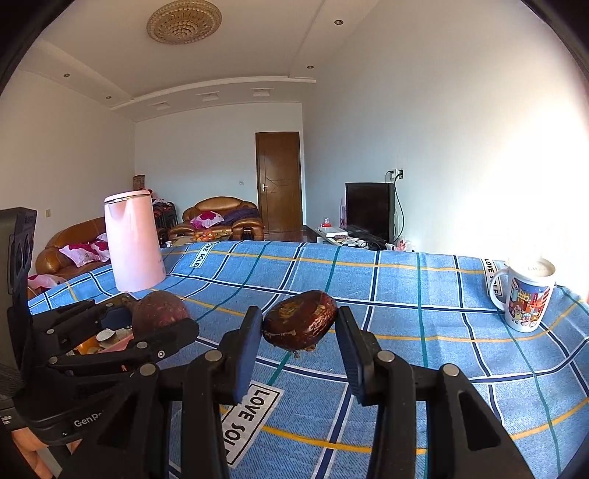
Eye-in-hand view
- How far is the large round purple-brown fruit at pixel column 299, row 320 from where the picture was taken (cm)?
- about 10.9 centimetres
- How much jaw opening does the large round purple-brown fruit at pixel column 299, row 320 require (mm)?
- about 37 millimetres
